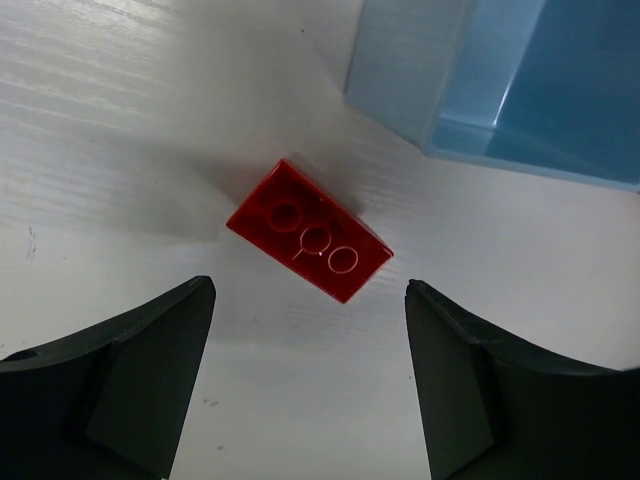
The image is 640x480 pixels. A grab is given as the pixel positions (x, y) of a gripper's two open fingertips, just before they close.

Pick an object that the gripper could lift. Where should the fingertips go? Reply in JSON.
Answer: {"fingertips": [[280, 268], [351, 181]]}

